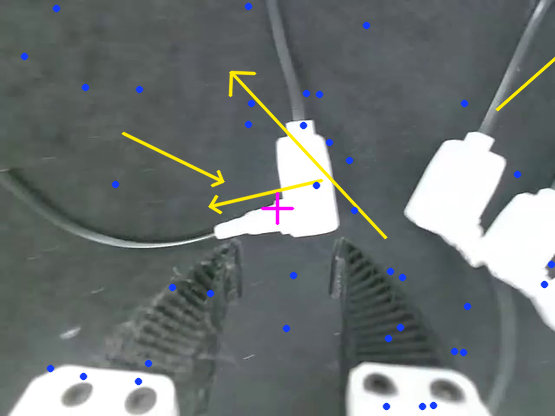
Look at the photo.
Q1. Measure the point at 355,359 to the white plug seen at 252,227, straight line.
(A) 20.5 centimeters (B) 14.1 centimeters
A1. B

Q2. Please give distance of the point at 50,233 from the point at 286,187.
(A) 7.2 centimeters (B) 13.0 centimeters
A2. B

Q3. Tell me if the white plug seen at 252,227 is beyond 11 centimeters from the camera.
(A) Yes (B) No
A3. A

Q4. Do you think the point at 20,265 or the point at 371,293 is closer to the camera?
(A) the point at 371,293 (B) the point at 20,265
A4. A

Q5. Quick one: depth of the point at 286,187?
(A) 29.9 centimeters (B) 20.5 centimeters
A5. B

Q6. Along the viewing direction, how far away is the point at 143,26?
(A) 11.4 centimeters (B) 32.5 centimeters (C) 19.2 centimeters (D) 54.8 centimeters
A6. C

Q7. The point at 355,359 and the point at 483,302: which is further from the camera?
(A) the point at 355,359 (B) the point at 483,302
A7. B

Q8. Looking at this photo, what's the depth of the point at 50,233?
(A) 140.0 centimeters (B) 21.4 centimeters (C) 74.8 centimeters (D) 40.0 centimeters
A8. B

